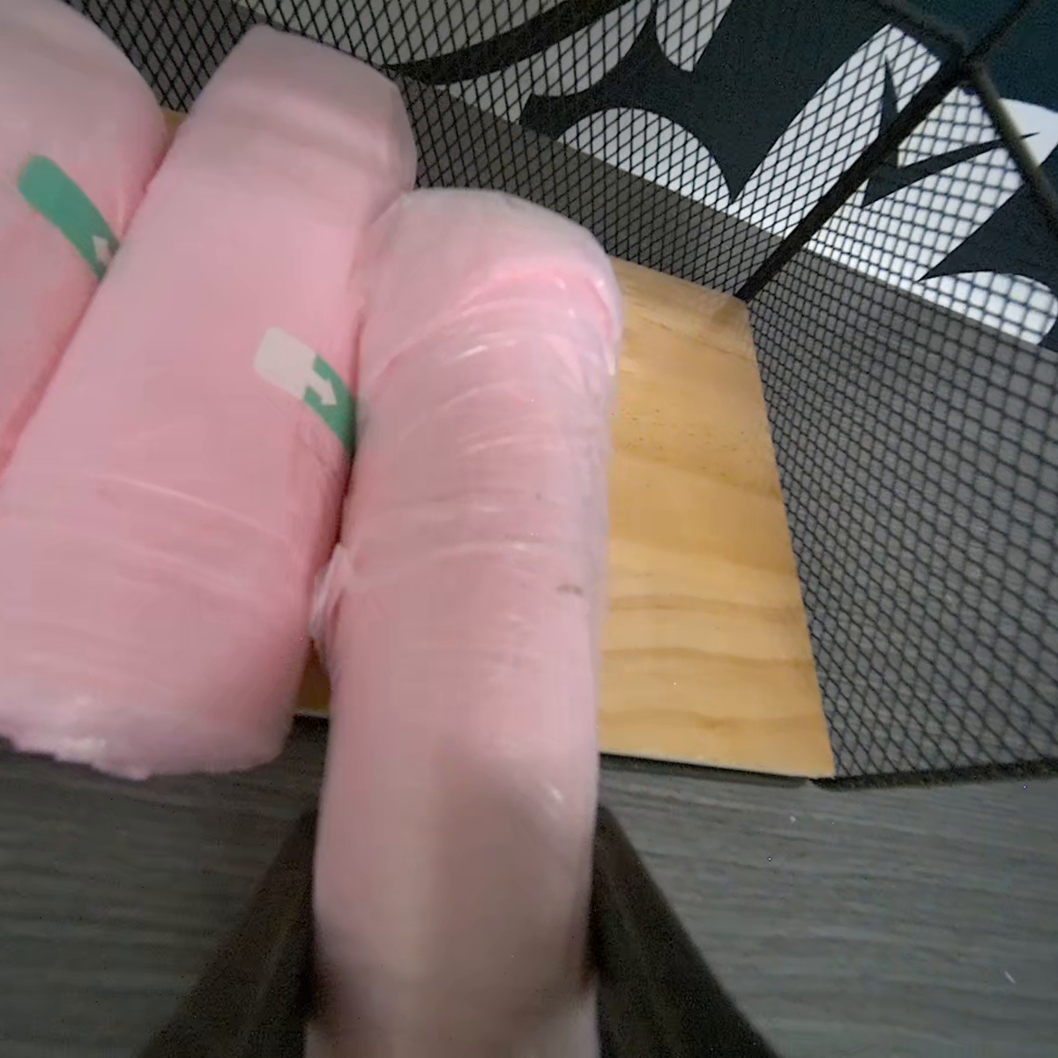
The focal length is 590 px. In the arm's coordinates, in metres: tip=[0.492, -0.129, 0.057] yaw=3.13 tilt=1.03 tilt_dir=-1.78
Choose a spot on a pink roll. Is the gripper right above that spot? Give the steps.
Pink roll: at (118, 644)
Going straight down, the gripper lands at: (443, 843)
Gap right in the picture ≈ -0.050 m
Gap up in the picture ≈ 0.018 m
Picture right, in the arm's axes = (cos(yaw), sin(yaw)) = (cos(3.13), sin(3.13)) = (-1.000, 0.012)
Picture up, in the arm's axes = (-sin(yaw), cos(yaw)) = (-0.012, -1.000)
Move = gap right · picture right + gap up · picture up = -0.050 · (-1.000, 0.012) + 0.018 · (-0.012, -1.000) = (0.050, -0.019) m
New position = tip + move = (0.492, -0.129) + (0.050, -0.019) = (0.542, -0.148) m
Distance to move = √(0.050² + (-0.019)²) = 0.053 m
Lined up (within 0.02 m)? 0.053 ≥ 0.02, so no
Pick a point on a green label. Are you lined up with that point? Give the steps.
Green label: at (48, 185)
Going straight down, the gripper lands at: (443, 843)
Gap right in the picture ≈ -0.079 m
Gap up in the picture ≈ 0.091 m
Picture right, in the arm's axes = (cos(yaw), sin(yaw)) = (cos(3.13), sin(3.13)) = (-1.000, 0.012)
Picture up, in the arm's axes = (-sin(yaw), cos(yaw)) = (-0.012, -1.000)
Move = gap right · picture right + gap up · picture up = -0.079 · (-1.000, 0.012) + 0.091 · (-0.012, -1.000) = (0.078, -0.092) m
New position = tip + move = (0.492, -0.129) + (0.078, -0.092) = (0.570, -0.221) m
Distance to move = √(0.078² + (-0.092)²) = 0.121 m
Lined up (within 0.02 m)? 0.121 ≥ 0.02, so no
